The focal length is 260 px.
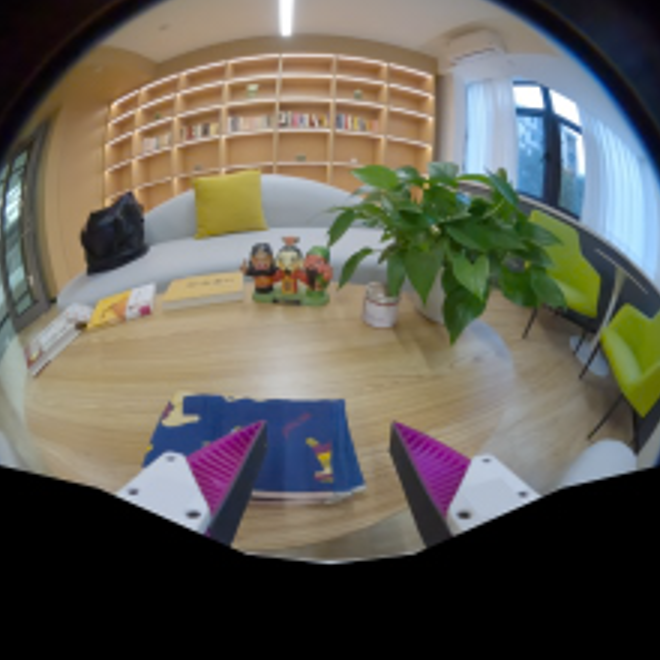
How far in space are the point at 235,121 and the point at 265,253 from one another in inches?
103.53

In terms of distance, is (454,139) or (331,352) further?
(454,139)

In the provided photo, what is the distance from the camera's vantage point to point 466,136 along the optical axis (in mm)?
2031

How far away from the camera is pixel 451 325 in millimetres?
329

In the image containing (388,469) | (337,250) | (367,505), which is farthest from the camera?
(337,250)

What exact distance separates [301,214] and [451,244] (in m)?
1.275

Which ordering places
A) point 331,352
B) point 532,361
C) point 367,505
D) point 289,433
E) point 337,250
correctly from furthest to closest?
point 532,361 → point 337,250 → point 331,352 → point 289,433 → point 367,505

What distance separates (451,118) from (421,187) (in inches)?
112.48

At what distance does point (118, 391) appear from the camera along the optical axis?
321 millimetres

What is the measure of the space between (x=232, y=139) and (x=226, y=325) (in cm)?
270.4

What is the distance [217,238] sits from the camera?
1.220m

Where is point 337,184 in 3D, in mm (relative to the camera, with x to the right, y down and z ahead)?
(85, -1646, 2651)

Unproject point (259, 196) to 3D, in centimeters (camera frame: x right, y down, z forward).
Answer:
(-39.3, -74.2, 129.2)

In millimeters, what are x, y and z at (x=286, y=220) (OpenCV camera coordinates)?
(-254, -638, 1427)

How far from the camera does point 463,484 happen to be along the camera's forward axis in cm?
8.0

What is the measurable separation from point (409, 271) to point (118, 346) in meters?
0.571

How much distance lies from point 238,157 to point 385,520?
3.055m

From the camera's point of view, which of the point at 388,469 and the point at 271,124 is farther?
the point at 271,124

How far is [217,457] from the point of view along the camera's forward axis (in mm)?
106

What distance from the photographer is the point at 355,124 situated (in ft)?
7.233

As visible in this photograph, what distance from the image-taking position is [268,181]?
4.458 ft

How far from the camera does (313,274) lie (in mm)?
554

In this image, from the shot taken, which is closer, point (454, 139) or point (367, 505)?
point (367, 505)
